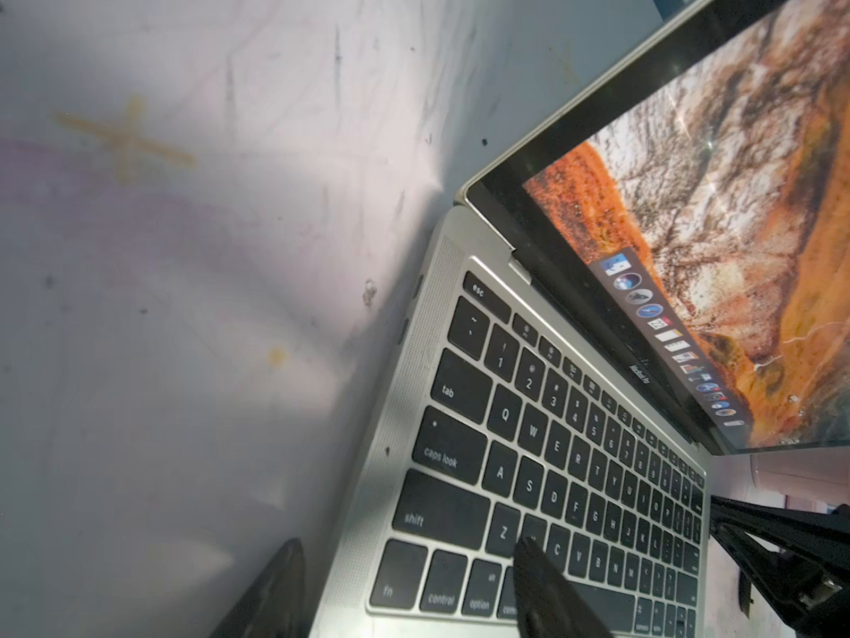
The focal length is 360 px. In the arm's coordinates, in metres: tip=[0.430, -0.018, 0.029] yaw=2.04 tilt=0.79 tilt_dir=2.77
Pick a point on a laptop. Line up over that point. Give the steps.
Laptop: at (669, 304)
Going straight down, the gripper lands at: (395, 534)
Gap right in the picture: about 0.116 m
Gap up in the picture: about 0.065 m
Picture right, in the arm's axes = (cos(yaw), sin(yaw)) = (cos(2.04), sin(2.04)) = (-0.452, 0.892)
Picture up, in the arm's axes = (-sin(yaw), cos(yaw)) = (-0.892, -0.452)
Move = gap right * picture right + gap up * picture up = 0.116 * (-0.452, 0.892) + 0.065 * (-0.892, -0.452) = (-0.110, 0.074) m
New position = tip + move = (0.430, -0.018) + (-0.110, 0.074) = (0.320, 0.056) m
Length of the move = sqrt((-0.110)^2 + 0.074^2) = 0.133 m
Already lined up (within 0.02 m)? 0.133 >= 0.02, so no
